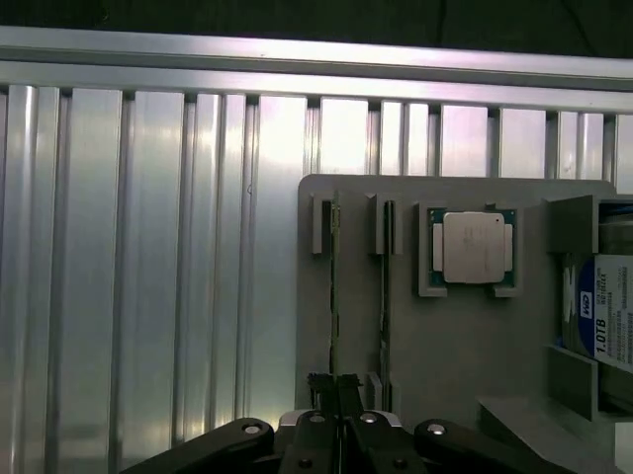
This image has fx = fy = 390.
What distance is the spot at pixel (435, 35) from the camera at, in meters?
1.114 meters

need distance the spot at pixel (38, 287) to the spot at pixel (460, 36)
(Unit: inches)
48.5 inches

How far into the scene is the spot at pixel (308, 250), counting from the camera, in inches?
9.6 inches

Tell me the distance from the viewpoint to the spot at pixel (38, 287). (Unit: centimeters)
24.4 centimeters

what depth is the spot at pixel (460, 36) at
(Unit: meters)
1.120 meters

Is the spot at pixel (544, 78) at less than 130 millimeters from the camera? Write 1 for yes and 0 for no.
0

